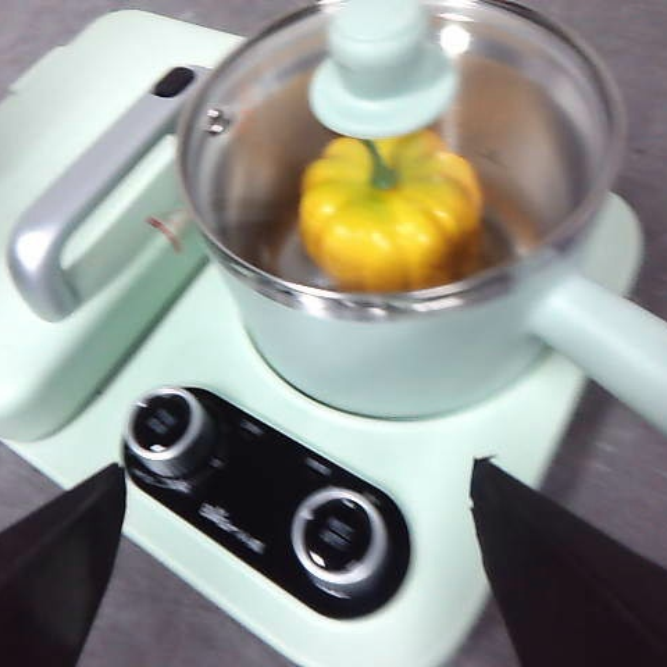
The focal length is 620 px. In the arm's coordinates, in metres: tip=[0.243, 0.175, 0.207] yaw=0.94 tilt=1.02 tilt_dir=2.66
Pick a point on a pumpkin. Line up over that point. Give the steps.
Pumpkin: at (393, 210)
Going straight down, the gripper lands at: (377, 624)
Error right in the picture ≈ 0.024 m
Error up in the picture ≈ 0.145 m
Picture right, in the arm's axes = (cos(yaw), sin(yaw)) = (cos(0.94), sin(0.94)) = (0.590, 0.808)
Picture up, in the arm's axes = (-sin(yaw), cos(yaw)) = (-0.808, 0.590)
Move = error right * picture right + error up * picture up = 0.024 * (0.590, 0.808) + 0.145 * (-0.808, 0.590) = (-0.103, 0.105) m
New position = tip + move = (0.243, 0.175) + (-0.103, 0.105) = (0.140, 0.280) m
Distance to move = sqrt((-0.103)^2 + 0.105^2) = 0.147 m
Lined up before the move (within 0.02 m)? 0.147 >= 0.02, so no
